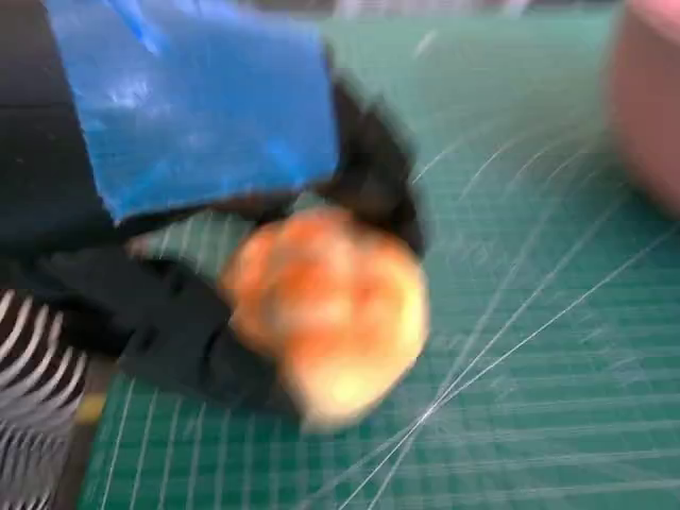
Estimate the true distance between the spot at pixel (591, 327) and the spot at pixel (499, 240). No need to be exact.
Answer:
Just about 6 centimeters.
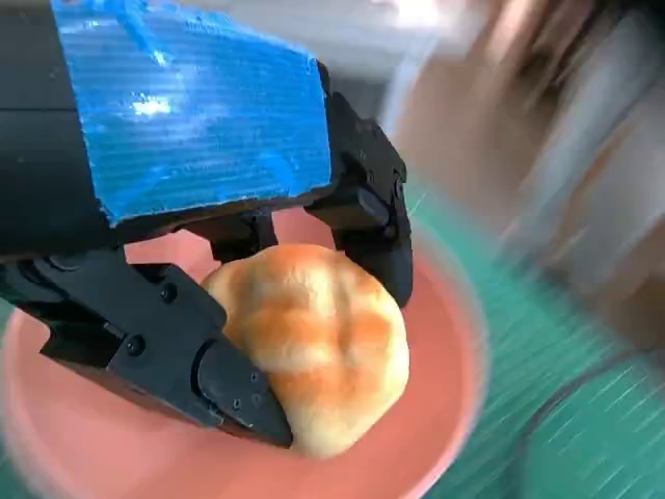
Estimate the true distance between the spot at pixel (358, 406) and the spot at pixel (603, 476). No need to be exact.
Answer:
Just about 20 centimeters.
